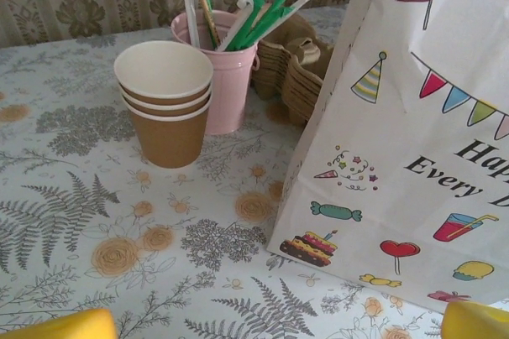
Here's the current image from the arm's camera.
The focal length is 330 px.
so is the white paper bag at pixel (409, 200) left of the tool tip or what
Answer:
no
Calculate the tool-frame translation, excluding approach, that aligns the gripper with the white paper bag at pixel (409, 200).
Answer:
right: 90 mm, down: 23 mm
